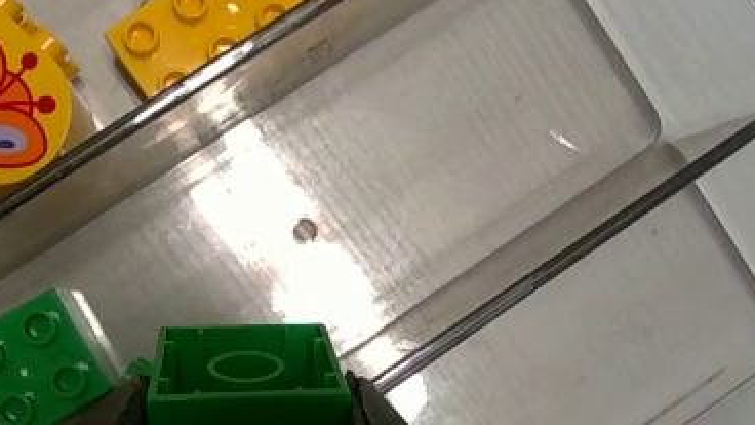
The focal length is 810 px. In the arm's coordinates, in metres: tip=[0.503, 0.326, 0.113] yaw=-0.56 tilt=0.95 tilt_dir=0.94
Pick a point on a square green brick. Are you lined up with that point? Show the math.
Square green brick: at (251, 401)
Spot straight below the gripper: (252, 395)
Error right in the picture ~ 0.000 m
Error up in the picture ~ 0.000 m
Picture right, in the arm's axes = (cos(yaw), sin(yaw)) = (cos(-0.56), sin(-0.56)) = (0.847, -0.531)
Picture up, in the arm's axes = (-sin(yaw), cos(yaw)) = (0.531, 0.847)
Move = error right * picture right + error up * picture up = 0.000 * (0.847, -0.531) + 0.000 * (0.531, 0.847) = (0.000, 0.000) m
New position = tip + move = (0.503, 0.326) + (0.000, 0.000) = (0.503, 0.326) m
Length of the move = sqrt(0.000**2 + 0.000**2) = 0.000 m
Lined up (within 0.02 m)? 0.000 < 0.02, so yes
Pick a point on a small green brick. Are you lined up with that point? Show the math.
Small green brick: at (31, 366)
Spot straight below the gripper: (252, 395)
Error right in the picture ~ -0.054 m
Error up in the picture ~ 0.004 m
Picture right, in the arm's axes = (cos(yaw), sin(yaw)) = (cos(-0.56), sin(-0.56)) = (0.847, -0.531)
Picture up, in the arm's axes = (-sin(yaw), cos(yaw)) = (0.531, 0.847)
Move = error right * picture right + error up * picture up = -0.054 * (0.847, -0.531) + 0.004 * (0.531, 0.847) = (-0.044, 0.032) m
New position = tip + move = (0.503, 0.326) + (-0.044, 0.032) = (0.459, 0.358) m
Length of the move = sqrt((-0.044)**2 + 0.032**2) = 0.054 m
Lined up (within 0.02 m)? 0.054 >= 0.02, so no
